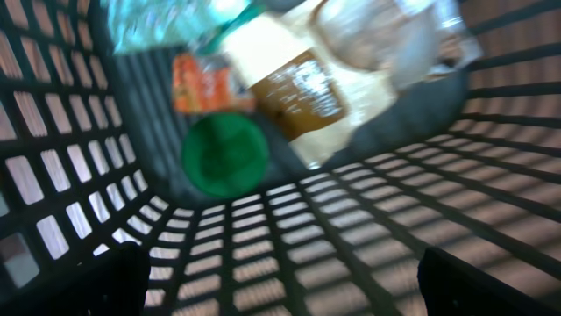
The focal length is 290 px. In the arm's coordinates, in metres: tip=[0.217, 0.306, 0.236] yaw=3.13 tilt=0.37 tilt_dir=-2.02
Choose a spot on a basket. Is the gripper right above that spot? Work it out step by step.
Basket: pixel (441, 180)
Where the gripper would land: (253, 181)
Gap right in the picture ≈ 0.145 m
Gap up in the picture ≈ 0.003 m
Picture right, in the arm's axes = (cos(yaw), sin(yaw)) = (cos(3.13), sin(3.13)) = (-1.000, 0.012)
Picture up, in the arm's axes = (-sin(yaw), cos(yaw)) = (-0.012, -1.000)
Move = gap right × picture right + gap up × picture up = 0.145 × (-1.000, 0.012) + 0.003 × (-0.012, -1.000) = (-0.145, -0.001) m
Goal = tip + move = (0.217, 0.306) + (-0.145, -0.001) = (0.072, 0.305) m
Length of the move = √((-0.145)² + (-0.001)²) = 0.145 m
Lined up (within 0.02 m)? 0.145 ≥ 0.02, so no
